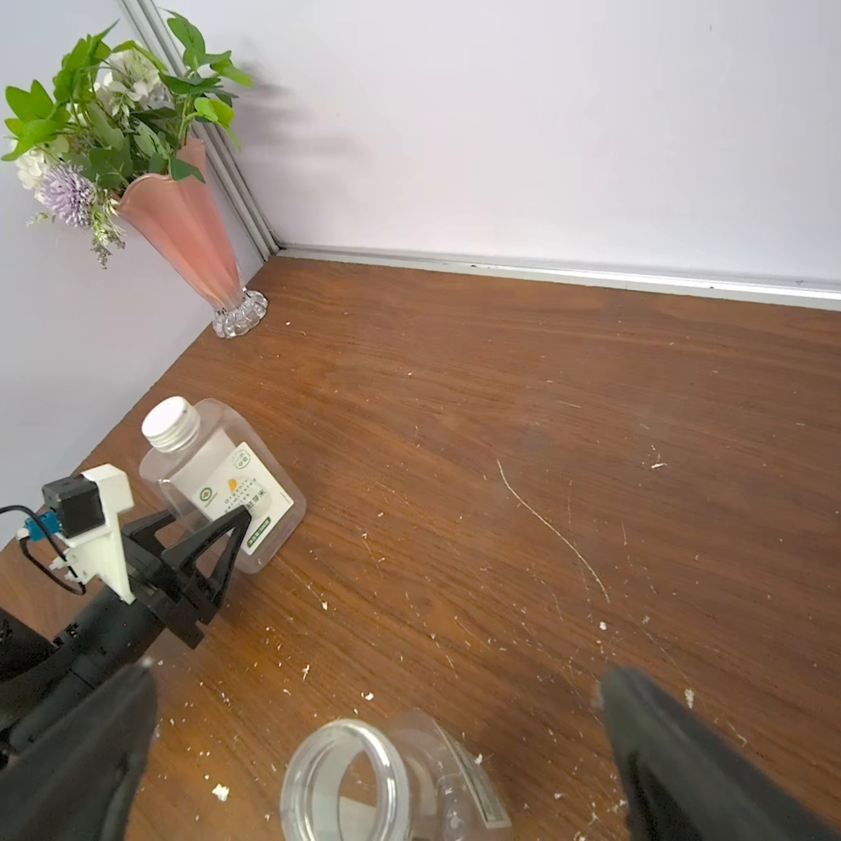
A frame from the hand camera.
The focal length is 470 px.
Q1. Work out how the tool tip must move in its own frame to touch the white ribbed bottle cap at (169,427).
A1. 149mm left, 77mm down, 260mm forward

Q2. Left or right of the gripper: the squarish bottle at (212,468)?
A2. Left

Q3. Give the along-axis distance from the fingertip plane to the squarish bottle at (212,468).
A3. 259mm

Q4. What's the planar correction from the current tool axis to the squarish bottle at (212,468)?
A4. 120mm left, 110mm down

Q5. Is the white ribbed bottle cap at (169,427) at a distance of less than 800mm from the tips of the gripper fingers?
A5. Yes

